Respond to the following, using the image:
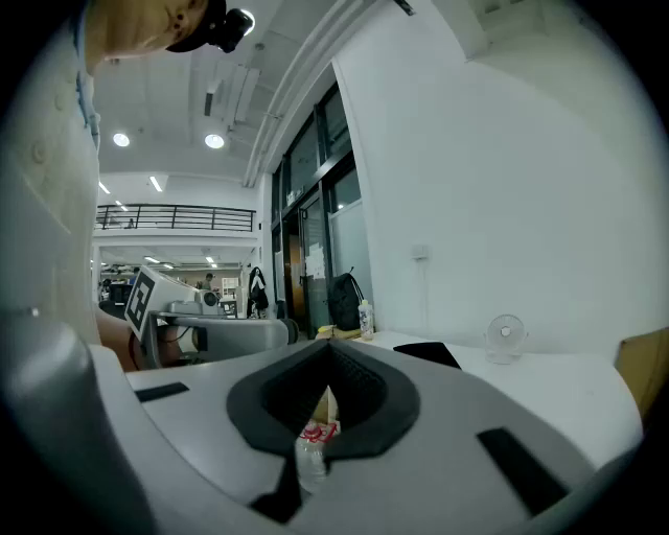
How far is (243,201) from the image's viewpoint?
4.585 m

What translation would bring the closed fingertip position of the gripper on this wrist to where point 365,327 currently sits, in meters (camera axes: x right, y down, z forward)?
(0.194, 0.337, 0.777)

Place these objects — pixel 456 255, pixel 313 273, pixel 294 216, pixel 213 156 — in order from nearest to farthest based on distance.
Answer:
pixel 456 255 < pixel 313 273 < pixel 294 216 < pixel 213 156

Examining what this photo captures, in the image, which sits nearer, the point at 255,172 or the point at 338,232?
the point at 338,232

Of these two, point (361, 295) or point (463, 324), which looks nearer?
point (463, 324)

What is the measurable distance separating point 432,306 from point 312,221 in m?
2.288

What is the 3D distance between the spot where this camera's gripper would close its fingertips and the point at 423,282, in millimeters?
933

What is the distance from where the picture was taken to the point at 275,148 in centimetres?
363.5

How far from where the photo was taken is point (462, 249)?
2.268ft

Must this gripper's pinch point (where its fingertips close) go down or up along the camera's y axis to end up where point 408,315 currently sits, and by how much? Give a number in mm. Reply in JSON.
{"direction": "down", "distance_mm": 290}

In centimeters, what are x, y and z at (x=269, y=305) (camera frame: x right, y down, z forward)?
(-161.2, 110.6, 372.9)

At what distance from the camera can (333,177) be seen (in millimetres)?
2202

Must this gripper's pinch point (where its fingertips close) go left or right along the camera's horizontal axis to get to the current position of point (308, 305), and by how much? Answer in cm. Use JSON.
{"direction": "left", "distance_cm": 41.7}

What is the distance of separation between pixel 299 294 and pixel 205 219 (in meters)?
3.771

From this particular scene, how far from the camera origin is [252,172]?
446.5 cm

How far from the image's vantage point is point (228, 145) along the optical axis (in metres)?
3.622

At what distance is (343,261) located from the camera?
2009 mm

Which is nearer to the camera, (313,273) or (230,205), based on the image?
(313,273)

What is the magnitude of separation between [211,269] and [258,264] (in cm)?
193.2

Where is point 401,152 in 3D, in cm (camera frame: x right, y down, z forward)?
(49.0, -78.6, 95.1)

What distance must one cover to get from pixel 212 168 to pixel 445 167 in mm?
6072

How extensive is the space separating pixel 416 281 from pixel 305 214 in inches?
95.44

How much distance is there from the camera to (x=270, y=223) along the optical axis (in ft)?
13.865

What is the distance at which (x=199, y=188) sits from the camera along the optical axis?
12.653ft

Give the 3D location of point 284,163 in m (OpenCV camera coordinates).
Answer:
(-1.321, -2.663, 3.800)

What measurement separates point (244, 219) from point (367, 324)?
504.8cm

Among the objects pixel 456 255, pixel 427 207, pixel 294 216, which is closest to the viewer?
pixel 456 255
